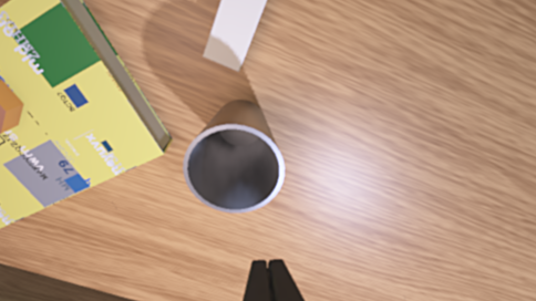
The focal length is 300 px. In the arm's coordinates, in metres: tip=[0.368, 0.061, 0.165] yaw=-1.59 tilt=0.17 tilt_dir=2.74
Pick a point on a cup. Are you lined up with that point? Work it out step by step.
Cup: pixel (235, 161)
Going straight down, the gripper lands at: (262, 138)
Gap right in the image ≈ -0.025 m
Gap up in the image ≈ -0.015 m
Image right, in the arm's axes = (cos(yaw), sin(yaw)) = (cos(-1.59), sin(-1.59)) = (-0.019, -1.000)
Image up, in the arm's axes = (-sin(yaw), cos(yaw)) = (1.000, -0.019)
Move = gap right × image right + gap up × image up = -0.025 × (-0.019, -1.000) + (-0.015) × (1.000, -0.019) = (-0.015, 0.025) m
New position = tip + move = (0.368, 0.061) + (-0.015, 0.025) = (0.353, 0.086) m
Distance to move = √((-0.015)² + 0.025²) = 0.029 m
Lined up (within 0.02 m)? 0.029 ≥ 0.02, so no
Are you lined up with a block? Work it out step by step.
Block: pixel (239, 12)
Going straight down, the gripper lands at: (262, 138)
Gap right in the image ≈ -0.018 m
Gap up in the image ≈ 0.105 m
Image right, in the arm's axes = (cos(yaw), sin(yaw)) = (cos(-1.59), sin(-1.59)) = (-0.019, -1.000)
Image up, in the arm's axes = (-sin(yaw), cos(yaw)) = (1.000, -0.019)
Move = gap right × image right + gap up × image up = -0.018 × (-0.019, -1.000) + 0.105 × (1.000, -0.019) = (0.105, 0.016) m
New position = tip + move = (0.368, 0.061) + (0.105, 0.016) = (0.473, 0.077) m
Distance to move = √(0.105² + 0.016²) = 0.106 m
Lined up (within 0.02 m)? 0.106 ≥ 0.02, so no
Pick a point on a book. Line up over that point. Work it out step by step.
Book: pixel (60, 115)
Going straight down, the gripper lands at: (262, 138)
Gap right in the image ≈ -0.173 m
Gap up in the image ≈ 0.029 m
Image right, in the arm's axes = (cos(yaw), sin(yaw)) = (cos(-1.59), sin(-1.59)) = (-0.019, -1.000)
Image up, in the arm's axes = (-sin(yaw), cos(yaw)) = (1.000, -0.019)
Move = gap right × image right + gap up × image up = -0.173 × (-0.019, -1.000) + 0.029 × (1.000, -0.019) = (0.032, 0.172) m
New position = tip + move = (0.368, 0.061) + (0.032, 0.172) = (0.400, 0.233) m
Distance to move = √(0.032² + 0.172²) = 0.175 m
Lined up already (within 0.02 m)? 0.175 ≥ 0.02, so no
